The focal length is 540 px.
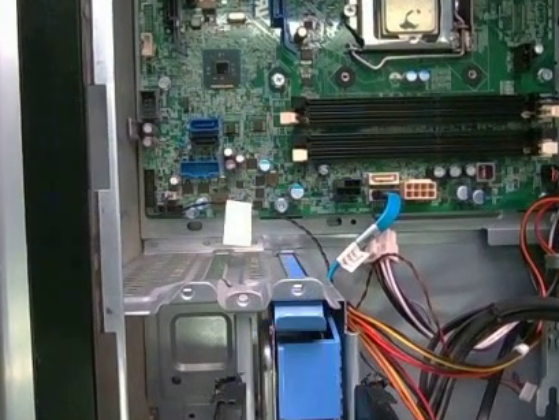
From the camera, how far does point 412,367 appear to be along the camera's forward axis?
0.304 meters

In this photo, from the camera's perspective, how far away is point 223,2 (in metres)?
0.311

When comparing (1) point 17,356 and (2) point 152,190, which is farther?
(1) point 17,356

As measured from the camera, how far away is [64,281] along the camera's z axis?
0.160 metres

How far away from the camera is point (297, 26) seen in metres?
0.314

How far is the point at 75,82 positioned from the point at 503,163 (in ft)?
0.846

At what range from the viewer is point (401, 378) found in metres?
0.276

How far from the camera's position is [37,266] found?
6.25 inches

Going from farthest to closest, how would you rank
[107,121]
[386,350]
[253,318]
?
[386,350] > [253,318] > [107,121]

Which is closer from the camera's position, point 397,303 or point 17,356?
point 397,303

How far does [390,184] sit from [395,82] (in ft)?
0.198

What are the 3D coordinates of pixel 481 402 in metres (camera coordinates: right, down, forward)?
(0.122, 0.116, 0.332)

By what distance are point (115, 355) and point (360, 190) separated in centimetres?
18.3

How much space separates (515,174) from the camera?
32.7 centimetres

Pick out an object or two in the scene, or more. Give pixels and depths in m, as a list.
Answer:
- disk [309,370]: 0.183 m

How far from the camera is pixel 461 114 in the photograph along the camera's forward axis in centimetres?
31.7

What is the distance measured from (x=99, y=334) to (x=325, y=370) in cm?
7.5

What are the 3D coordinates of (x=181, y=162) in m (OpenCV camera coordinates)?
(-0.057, -0.028, 0.312)
